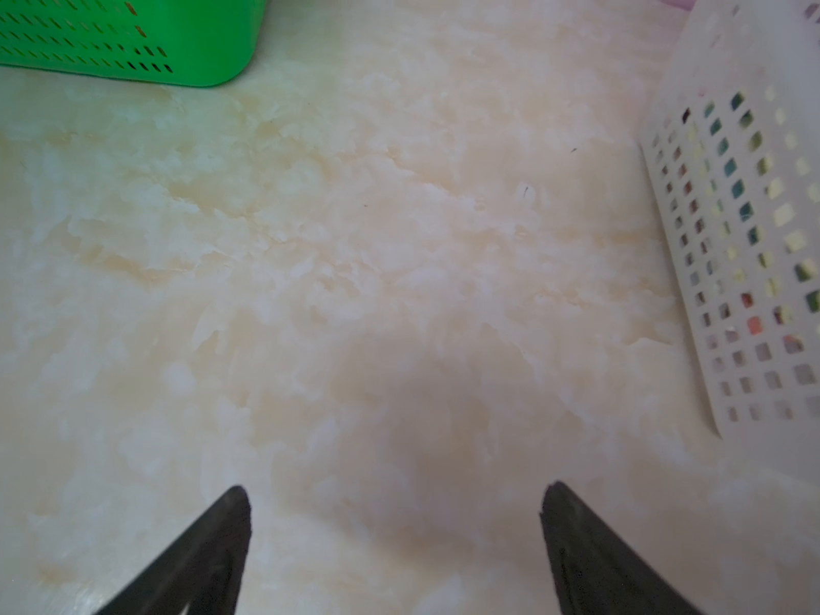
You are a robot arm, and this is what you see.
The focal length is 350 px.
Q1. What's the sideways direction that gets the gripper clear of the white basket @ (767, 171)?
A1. Left.

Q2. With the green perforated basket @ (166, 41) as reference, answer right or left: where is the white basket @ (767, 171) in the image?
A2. Right.

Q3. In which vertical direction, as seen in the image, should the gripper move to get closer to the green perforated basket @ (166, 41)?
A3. Up.

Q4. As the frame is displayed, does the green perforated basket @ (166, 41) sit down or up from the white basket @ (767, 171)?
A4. Up.

